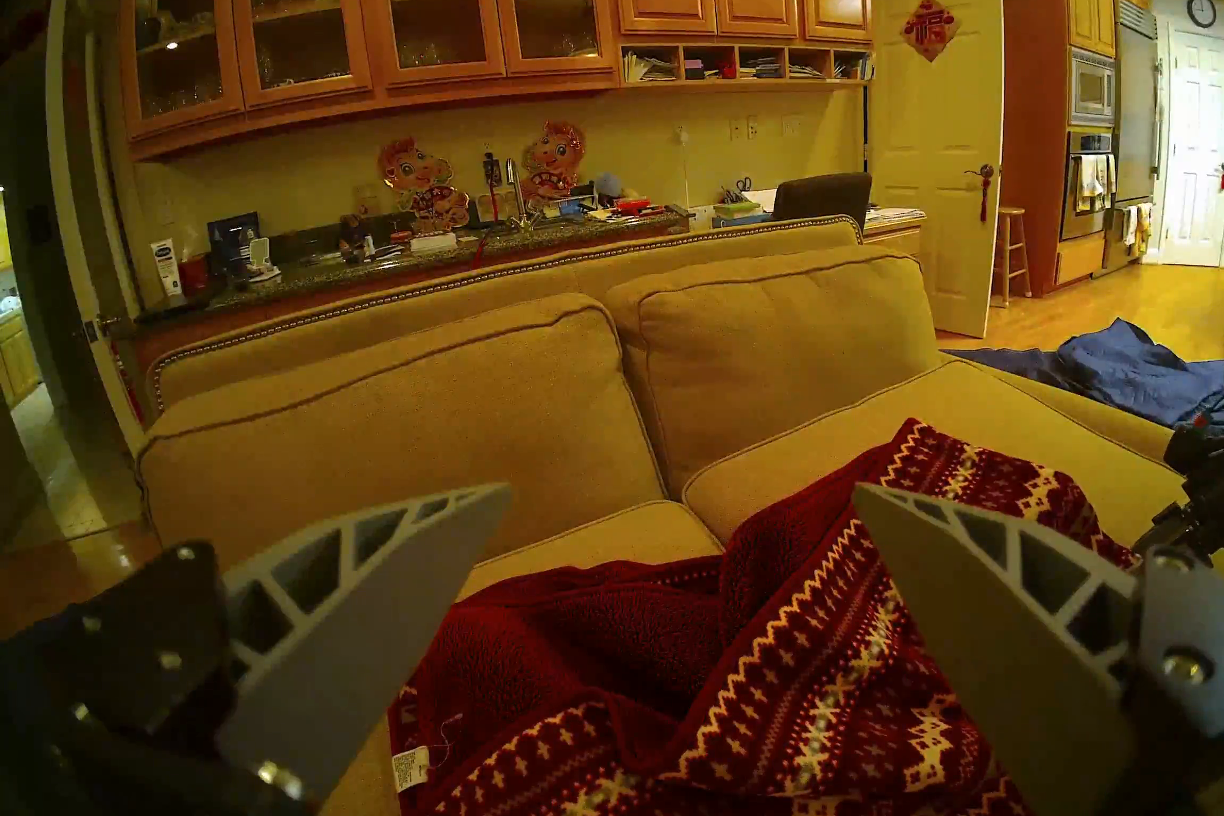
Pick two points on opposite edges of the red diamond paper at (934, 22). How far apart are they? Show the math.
Actual size ≈ 25.6 cm
Edges: (913, 48), (946, 8)
Size in the image = √((946 - 913)² + (48 - 8)²) = 52 px
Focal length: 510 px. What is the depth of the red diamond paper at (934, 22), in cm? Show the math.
Distance from the camera = focal length · actual size / size in the image = 510 · 25.6 / 52 = 251.1 cm
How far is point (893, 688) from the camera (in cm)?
33.4
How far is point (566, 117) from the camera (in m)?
2.101
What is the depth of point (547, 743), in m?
0.297
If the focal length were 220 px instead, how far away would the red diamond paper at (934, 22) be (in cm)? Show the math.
Distance from the camera = focal length · actual size / size in the image = 220 · 25.6 / 52 = 108.3 cm
